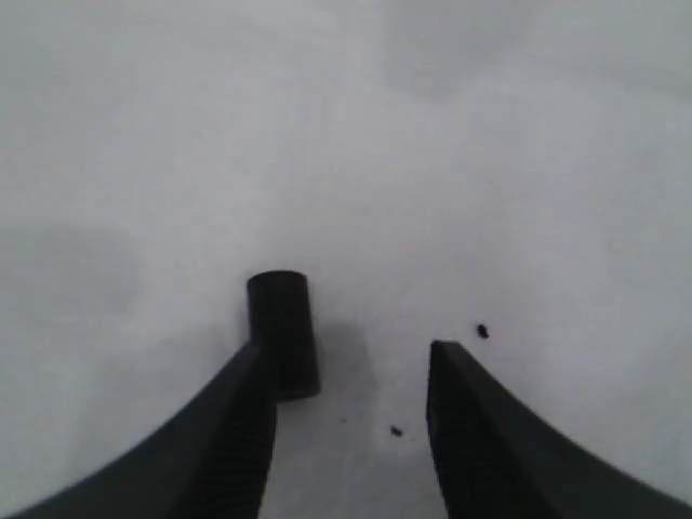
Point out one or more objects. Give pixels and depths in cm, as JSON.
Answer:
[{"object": "sleeve", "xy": [283, 330], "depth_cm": 13.9}]

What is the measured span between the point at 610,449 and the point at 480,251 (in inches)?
2.54

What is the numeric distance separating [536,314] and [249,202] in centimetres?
9.4

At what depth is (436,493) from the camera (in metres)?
0.14

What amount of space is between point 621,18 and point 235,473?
0.22m

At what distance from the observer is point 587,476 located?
0.224 ft

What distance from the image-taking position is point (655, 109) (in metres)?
0.20

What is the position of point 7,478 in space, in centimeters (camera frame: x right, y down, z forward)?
(-8.3, 5.9, 13.1)

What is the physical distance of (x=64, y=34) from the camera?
18.1cm

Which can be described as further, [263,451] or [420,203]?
[420,203]

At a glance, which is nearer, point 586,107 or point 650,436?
point 650,436

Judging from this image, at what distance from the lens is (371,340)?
0.15m

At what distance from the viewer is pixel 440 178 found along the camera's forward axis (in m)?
0.17

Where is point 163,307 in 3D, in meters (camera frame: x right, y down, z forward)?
(-0.051, 0.020, 0.150)

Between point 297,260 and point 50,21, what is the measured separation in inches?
4.72

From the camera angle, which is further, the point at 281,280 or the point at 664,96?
the point at 664,96

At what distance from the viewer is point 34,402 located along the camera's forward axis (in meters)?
0.14

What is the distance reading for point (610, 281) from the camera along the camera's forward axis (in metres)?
0.17
